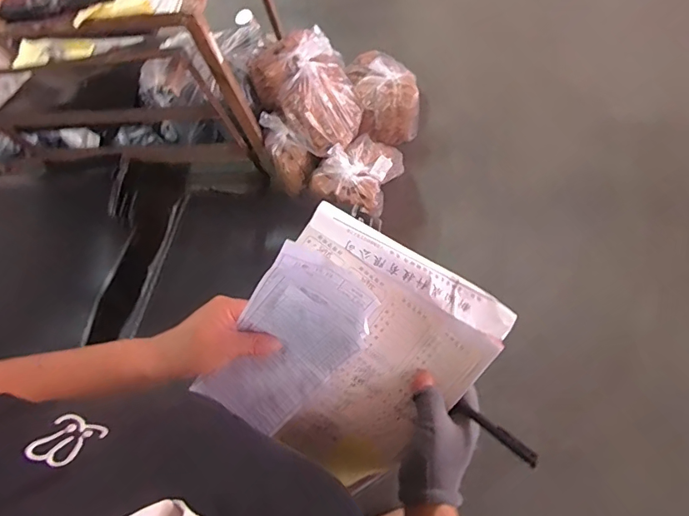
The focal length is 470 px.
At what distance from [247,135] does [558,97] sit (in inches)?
50.20

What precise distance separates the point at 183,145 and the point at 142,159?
18.3 cm

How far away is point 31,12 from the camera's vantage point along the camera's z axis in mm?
1185

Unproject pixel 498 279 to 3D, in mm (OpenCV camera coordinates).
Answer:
(504, 70, 1521)

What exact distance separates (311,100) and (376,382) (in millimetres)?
1161

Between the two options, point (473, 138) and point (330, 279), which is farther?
point (473, 138)

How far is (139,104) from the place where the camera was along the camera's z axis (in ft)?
4.900

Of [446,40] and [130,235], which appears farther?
[446,40]

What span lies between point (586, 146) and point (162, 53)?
156.5cm

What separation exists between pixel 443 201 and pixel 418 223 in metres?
0.114

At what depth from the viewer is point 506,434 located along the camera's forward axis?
40.3cm

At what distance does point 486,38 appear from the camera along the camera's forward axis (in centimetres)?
200.0

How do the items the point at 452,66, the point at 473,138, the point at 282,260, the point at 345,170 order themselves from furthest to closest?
the point at 452,66 → the point at 473,138 → the point at 345,170 → the point at 282,260

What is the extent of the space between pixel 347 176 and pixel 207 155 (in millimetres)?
545

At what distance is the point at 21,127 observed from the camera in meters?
1.639

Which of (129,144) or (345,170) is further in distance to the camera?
(129,144)

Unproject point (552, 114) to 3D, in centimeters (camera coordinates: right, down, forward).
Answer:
(85.1, -58.7, 190.2)

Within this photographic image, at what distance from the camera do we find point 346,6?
84.64 inches

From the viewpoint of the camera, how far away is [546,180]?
1578 mm

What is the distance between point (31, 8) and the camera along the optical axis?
46.38 inches

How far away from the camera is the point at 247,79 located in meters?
1.469

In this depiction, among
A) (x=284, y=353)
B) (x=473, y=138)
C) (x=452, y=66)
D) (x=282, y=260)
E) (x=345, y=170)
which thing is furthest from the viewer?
(x=452, y=66)

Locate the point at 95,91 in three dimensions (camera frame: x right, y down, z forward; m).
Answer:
(-0.878, -0.588, 1.638)
